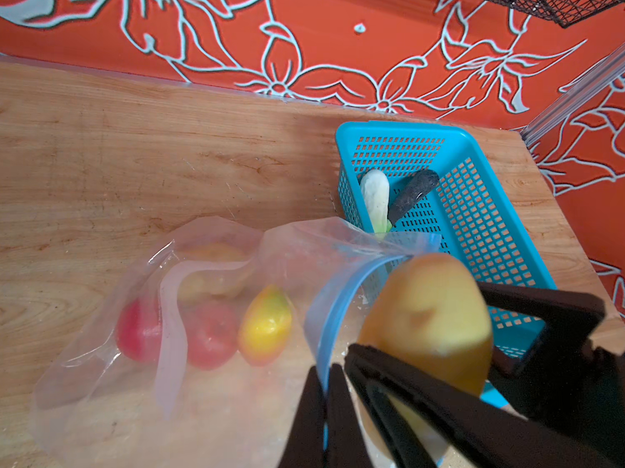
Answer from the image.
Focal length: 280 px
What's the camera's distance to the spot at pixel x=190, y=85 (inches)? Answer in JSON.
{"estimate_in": 19.2}
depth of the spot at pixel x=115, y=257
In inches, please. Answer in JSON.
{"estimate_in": 13.6}
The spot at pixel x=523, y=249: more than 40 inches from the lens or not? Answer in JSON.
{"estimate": false}
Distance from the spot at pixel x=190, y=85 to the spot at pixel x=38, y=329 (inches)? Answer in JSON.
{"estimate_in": 15.4}
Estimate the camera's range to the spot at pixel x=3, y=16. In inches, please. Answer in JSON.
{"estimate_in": 15.2}
